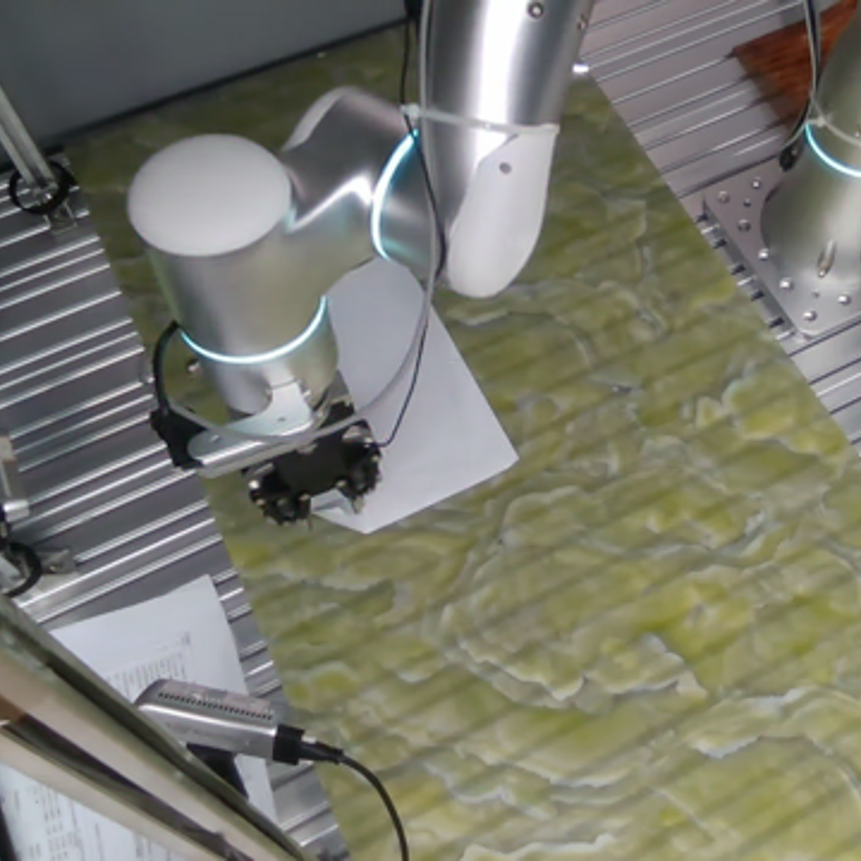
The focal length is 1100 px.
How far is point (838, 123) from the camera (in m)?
1.045
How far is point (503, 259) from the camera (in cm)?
72.8
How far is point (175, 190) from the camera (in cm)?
62.3
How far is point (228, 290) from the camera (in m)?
0.685
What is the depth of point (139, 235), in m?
0.657
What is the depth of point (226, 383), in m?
0.778
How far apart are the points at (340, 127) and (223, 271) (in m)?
0.124
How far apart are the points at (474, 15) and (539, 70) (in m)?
0.050
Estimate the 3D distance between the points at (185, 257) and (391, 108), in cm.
17.6
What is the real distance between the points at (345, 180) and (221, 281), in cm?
10.0
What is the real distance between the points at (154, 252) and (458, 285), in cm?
18.8
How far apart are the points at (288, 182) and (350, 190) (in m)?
0.045
